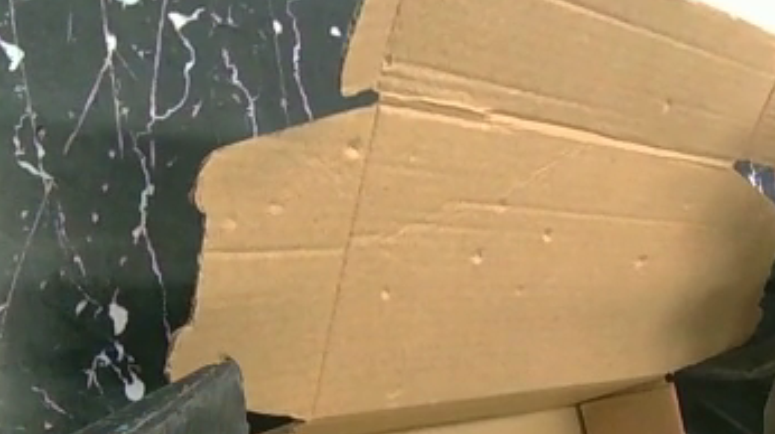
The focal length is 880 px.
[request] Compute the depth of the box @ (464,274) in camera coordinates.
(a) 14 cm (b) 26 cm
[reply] b
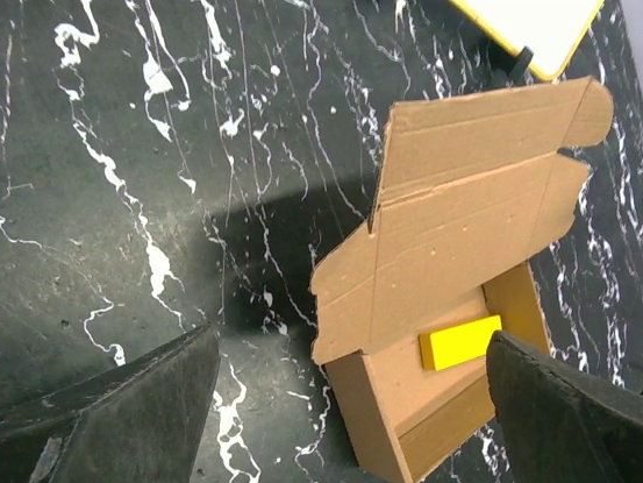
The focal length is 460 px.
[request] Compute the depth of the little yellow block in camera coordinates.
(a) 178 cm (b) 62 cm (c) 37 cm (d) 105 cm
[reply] c
